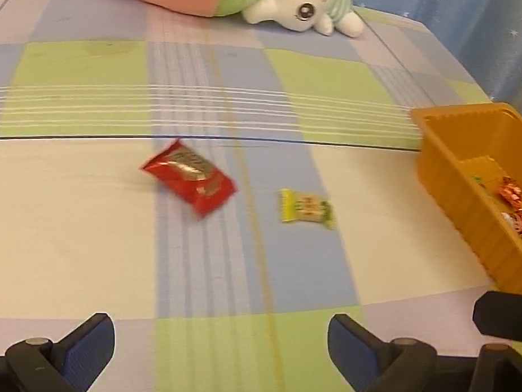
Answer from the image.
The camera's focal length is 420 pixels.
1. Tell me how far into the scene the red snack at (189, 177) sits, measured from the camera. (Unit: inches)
12.3
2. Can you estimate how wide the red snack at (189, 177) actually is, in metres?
0.036
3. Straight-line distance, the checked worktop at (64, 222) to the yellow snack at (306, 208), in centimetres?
18.9
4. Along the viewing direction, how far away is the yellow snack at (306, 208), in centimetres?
33.6
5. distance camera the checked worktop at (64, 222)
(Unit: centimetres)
29.9
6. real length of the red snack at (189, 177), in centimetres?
6.3
